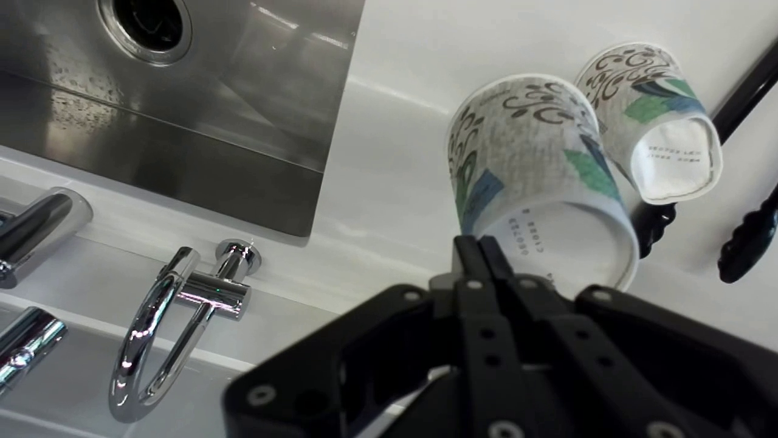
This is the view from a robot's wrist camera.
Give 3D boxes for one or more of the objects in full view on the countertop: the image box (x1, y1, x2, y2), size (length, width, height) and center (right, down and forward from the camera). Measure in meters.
- patterned paper cup: [576, 43, 722, 204]; [0.075, 0.061, 0.113]; [0.182, -0.074, 0.324] m

